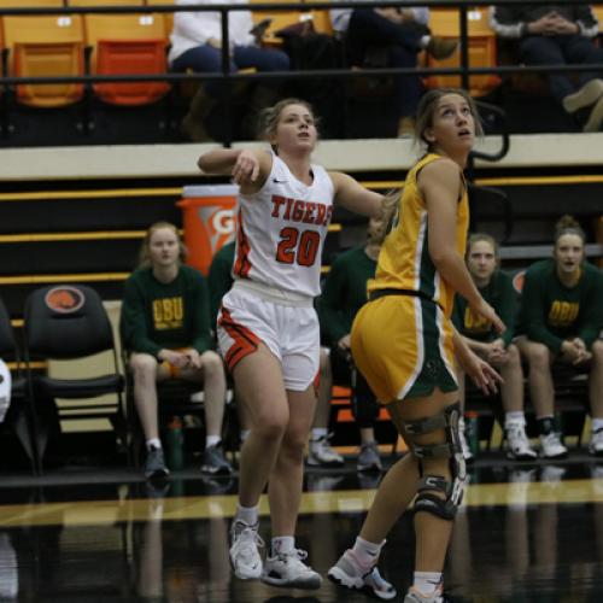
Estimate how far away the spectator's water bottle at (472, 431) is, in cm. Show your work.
Endpoints: (471, 410), (472, 458)
Real span ≈ 30.7 cm
Apparent span = √((472 - 471)² + (458 - 410)²) = 48 px
Focal length ≈ 2720 px
Distance from the camera = focal length · real span / apparent span = 2720 · 30.7 / 48 = 1739.7 cm
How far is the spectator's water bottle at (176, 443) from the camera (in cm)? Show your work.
Endpoints: (174, 416), (176, 471)
Real span ≈ 35.1 cm
Apparent span = √((176 - 174)² + (471 - 416)²) = 55 px
Distance from the camera = focal length · real span / apparent span = 2720 · 35.1 / 55 = 1735.9 cm
